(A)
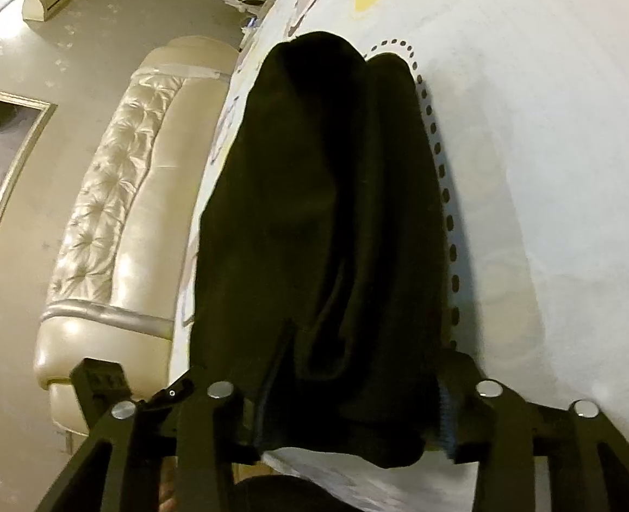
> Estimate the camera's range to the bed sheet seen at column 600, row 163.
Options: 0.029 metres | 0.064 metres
0.064 metres
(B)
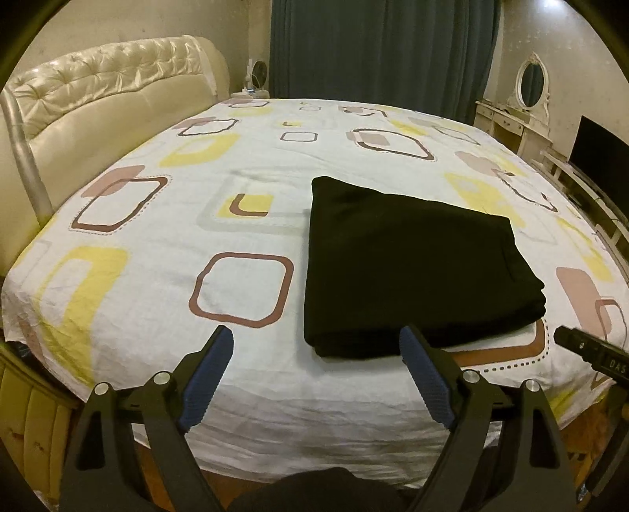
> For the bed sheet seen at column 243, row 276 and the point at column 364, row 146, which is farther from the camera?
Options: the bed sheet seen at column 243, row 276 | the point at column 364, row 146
the point at column 364, row 146
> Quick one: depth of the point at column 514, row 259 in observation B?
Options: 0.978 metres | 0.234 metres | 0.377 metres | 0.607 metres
0.234 metres
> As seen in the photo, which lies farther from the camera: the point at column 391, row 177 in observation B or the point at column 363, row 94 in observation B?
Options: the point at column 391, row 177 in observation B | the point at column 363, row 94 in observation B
the point at column 363, row 94 in observation B
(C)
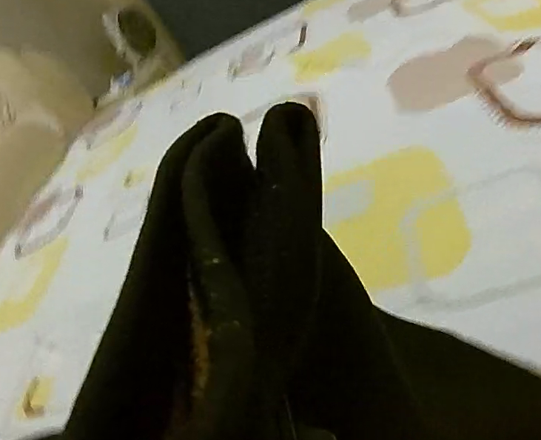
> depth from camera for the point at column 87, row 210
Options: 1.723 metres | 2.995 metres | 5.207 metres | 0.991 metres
0.991 metres
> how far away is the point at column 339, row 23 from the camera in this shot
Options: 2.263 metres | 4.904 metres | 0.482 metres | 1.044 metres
1.044 metres
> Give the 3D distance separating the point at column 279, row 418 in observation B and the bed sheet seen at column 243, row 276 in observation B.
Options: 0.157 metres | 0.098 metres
0.157 metres
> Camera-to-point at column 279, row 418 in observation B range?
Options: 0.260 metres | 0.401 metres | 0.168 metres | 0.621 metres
0.168 metres
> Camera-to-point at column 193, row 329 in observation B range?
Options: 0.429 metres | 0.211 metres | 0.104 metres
0.211 metres
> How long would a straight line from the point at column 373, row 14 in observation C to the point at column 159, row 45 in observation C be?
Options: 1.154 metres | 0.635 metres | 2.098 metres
2.098 metres
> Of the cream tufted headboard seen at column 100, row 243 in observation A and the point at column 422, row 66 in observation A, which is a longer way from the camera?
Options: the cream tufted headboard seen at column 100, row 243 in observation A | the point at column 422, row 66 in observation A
the cream tufted headboard seen at column 100, row 243 in observation A
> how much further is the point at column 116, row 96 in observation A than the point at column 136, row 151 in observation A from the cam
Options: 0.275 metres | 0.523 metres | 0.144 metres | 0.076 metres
0.275 metres
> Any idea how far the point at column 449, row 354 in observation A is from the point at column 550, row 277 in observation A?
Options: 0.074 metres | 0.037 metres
0.037 metres
